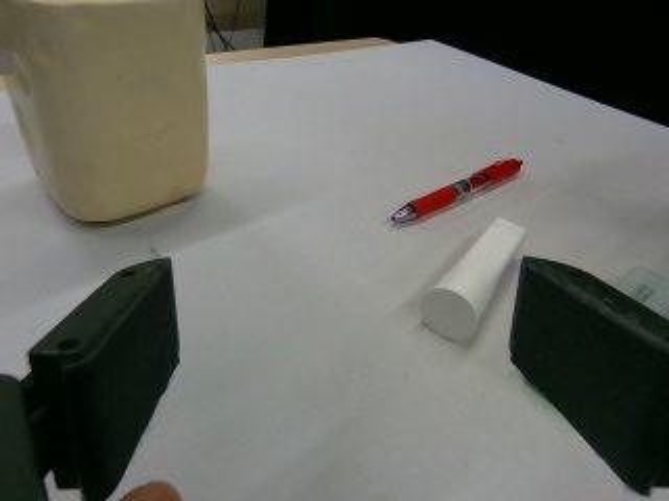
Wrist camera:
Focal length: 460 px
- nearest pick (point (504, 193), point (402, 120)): point (504, 193)
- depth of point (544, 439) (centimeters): 18
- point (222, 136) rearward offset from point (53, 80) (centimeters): 16
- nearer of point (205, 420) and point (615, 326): point (615, 326)
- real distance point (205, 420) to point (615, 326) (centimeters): 14
